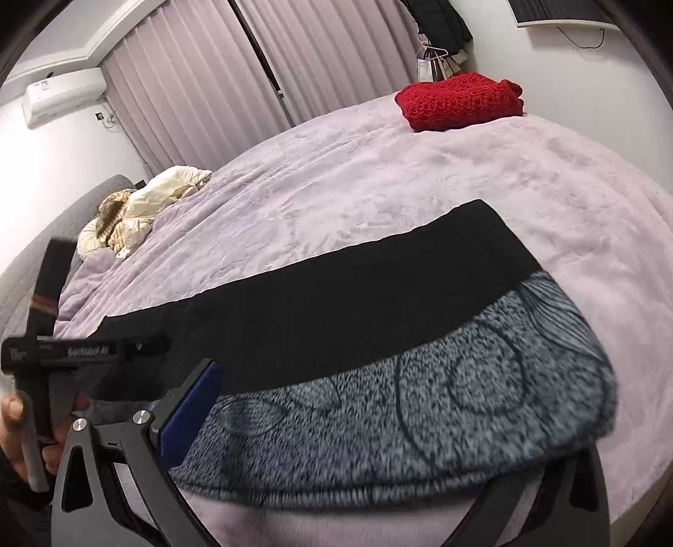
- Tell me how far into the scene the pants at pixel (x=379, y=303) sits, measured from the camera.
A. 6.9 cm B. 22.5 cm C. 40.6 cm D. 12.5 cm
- D
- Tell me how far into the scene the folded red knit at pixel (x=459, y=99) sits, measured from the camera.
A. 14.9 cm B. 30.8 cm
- B
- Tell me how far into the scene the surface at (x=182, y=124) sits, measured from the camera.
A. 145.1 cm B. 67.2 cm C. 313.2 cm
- A
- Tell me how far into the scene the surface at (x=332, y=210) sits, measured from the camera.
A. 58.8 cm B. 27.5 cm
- B
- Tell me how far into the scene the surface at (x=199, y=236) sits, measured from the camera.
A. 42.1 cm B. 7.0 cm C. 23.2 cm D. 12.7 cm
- A
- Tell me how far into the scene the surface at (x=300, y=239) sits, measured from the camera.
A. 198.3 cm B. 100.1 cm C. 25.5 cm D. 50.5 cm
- C
